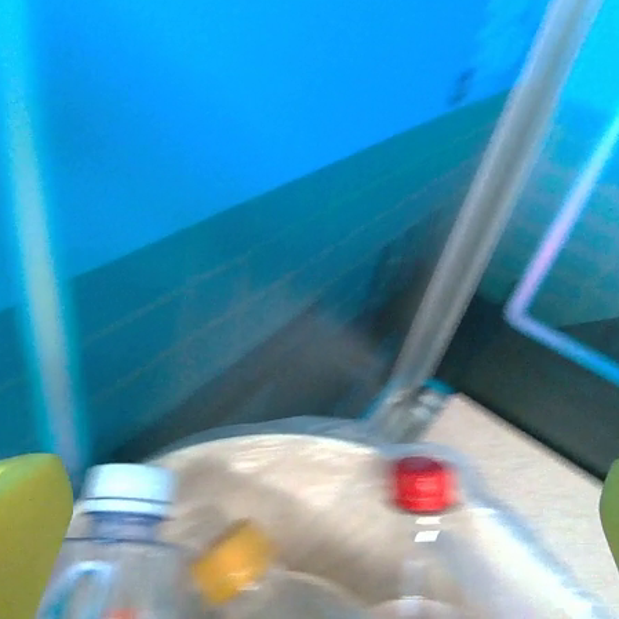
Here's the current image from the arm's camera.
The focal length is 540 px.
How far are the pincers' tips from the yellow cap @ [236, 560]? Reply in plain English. The gap from the gripper tips to the yellow cap @ [236, 560] is around 14.0 cm.
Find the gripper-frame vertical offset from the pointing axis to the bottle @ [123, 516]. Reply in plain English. The up/down move of the end effector in its own frame that lines it up with the bottle @ [123, 516] is 10.7 cm down.
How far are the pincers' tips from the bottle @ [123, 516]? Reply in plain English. The gap from the gripper tips to the bottle @ [123, 516] is around 15.9 cm.
